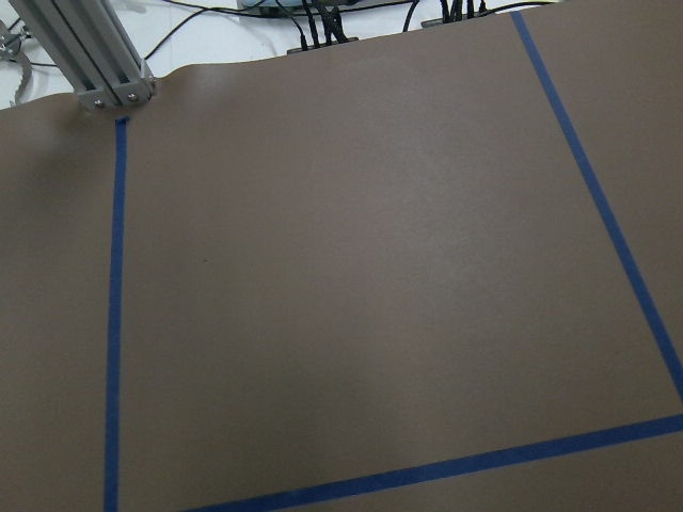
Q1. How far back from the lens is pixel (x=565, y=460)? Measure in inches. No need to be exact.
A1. That's 13 in.

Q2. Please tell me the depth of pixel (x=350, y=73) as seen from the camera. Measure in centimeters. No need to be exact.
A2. 48 cm from the camera.

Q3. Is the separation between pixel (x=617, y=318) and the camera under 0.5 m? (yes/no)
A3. yes

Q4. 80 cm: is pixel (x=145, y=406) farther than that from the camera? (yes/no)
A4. no

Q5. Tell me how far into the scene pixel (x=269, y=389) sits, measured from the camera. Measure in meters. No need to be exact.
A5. It's 0.36 m away.

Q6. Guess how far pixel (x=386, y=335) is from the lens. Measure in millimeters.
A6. I'd say 365 mm.

